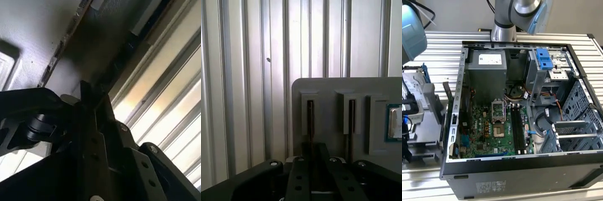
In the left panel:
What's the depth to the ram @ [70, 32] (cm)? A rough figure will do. That's 14 centimetres.
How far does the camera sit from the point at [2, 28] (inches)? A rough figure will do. About 5 inches from the camera.
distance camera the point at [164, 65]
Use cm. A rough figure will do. Roughly 16 centimetres.
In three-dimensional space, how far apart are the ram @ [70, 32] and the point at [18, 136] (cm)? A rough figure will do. Roughly 7 centimetres in a straight line.
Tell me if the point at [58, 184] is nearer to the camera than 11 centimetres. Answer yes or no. yes
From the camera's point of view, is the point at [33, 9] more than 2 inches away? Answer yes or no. yes
